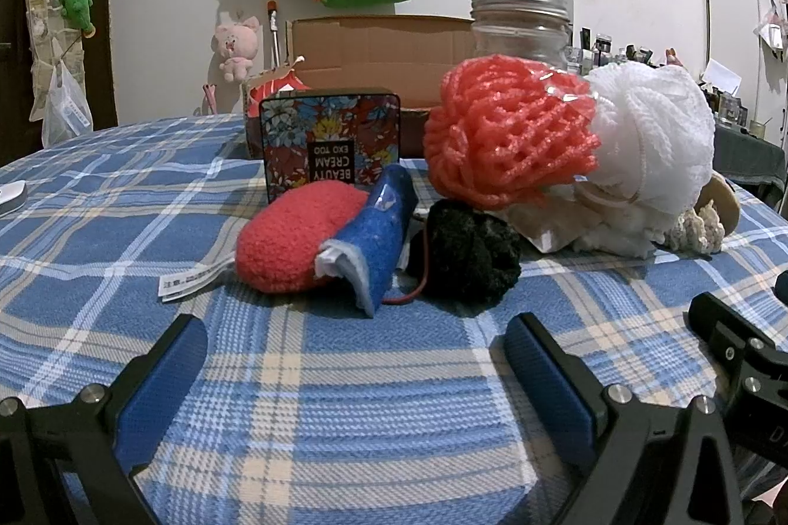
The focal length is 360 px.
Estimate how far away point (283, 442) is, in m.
0.076
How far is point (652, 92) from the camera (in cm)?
11.6
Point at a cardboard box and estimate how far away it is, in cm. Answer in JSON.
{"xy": [405, 55], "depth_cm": 48.3}
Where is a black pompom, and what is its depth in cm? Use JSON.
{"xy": [473, 248], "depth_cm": 11.7}
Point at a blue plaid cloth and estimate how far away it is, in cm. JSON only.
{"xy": [329, 437], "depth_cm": 7.8}
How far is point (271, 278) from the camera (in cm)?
11.9
